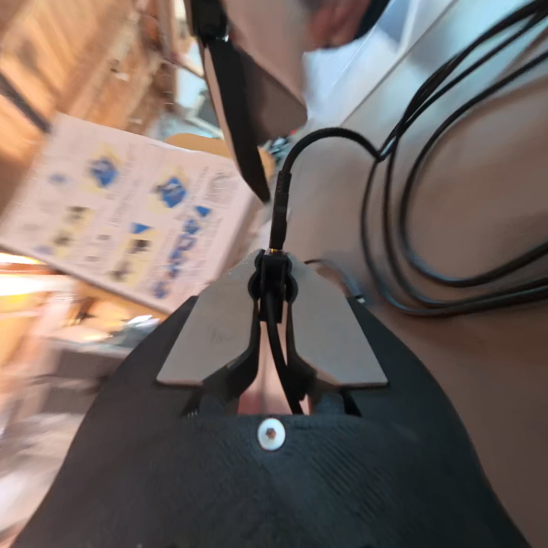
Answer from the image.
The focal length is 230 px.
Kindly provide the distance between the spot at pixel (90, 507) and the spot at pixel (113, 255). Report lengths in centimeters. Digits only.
43

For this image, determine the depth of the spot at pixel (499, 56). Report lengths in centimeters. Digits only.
16

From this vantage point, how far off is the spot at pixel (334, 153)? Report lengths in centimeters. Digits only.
37

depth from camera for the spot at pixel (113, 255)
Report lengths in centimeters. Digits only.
39

